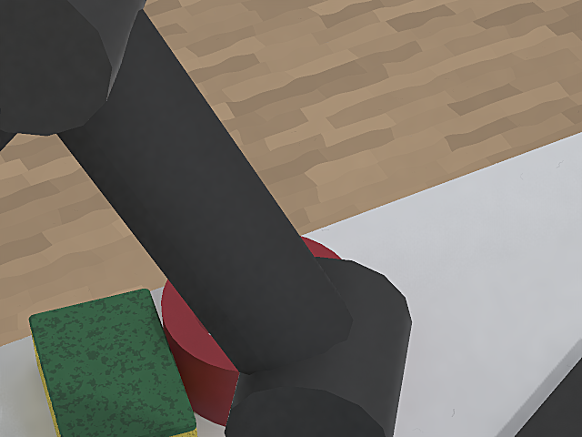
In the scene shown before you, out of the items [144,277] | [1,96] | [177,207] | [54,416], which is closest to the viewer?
[1,96]

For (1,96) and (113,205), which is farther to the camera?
(113,205)

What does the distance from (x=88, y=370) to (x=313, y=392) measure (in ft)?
0.919

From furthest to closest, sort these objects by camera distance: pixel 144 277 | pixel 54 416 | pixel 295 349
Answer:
pixel 144 277, pixel 54 416, pixel 295 349

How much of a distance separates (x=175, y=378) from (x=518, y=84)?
4.961 feet

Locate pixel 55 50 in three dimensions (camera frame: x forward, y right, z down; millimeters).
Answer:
(569, -79, -56)

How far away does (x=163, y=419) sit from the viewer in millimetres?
891

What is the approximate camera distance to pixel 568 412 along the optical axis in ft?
2.986

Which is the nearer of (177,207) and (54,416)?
(177,207)

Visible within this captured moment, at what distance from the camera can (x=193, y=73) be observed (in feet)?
7.838

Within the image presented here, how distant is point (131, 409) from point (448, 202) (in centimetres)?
27.3

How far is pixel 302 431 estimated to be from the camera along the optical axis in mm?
681

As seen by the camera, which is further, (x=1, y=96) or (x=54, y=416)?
(x=54, y=416)

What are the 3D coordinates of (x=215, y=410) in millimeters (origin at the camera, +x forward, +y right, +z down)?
(932, -41, 104)

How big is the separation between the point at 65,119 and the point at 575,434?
41.2 cm

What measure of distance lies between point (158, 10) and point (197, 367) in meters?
1.638

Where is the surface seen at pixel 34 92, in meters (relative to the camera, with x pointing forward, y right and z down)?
(0.584, -0.088, -0.043)

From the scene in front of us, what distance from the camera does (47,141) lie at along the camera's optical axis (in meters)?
2.288

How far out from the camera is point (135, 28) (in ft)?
1.968

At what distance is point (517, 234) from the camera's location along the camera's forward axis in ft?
3.428

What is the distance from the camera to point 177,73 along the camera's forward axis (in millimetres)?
618

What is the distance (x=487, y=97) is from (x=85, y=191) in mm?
563

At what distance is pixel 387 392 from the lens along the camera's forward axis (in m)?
0.684
